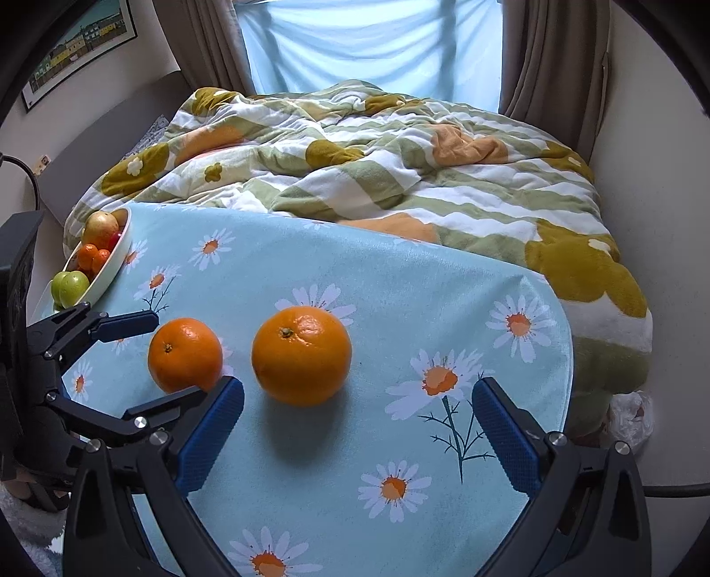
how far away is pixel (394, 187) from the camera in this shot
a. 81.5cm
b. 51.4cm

b

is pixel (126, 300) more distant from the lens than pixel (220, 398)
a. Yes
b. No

a

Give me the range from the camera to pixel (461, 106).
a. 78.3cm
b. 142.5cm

a

